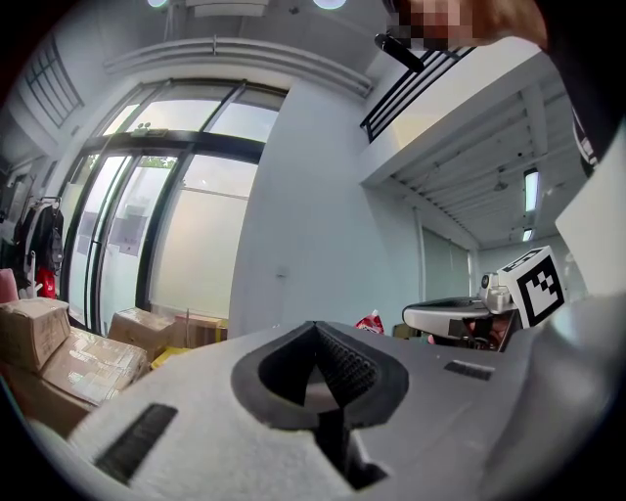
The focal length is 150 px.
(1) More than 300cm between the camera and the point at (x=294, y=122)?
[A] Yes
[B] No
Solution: B
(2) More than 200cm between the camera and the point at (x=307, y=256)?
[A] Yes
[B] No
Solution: B
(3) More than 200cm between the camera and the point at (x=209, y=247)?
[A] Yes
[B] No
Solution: B
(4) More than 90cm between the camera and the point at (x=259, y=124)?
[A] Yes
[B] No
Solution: A
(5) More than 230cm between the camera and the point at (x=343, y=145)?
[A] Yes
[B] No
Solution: B
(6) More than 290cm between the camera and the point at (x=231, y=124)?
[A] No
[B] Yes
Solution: A
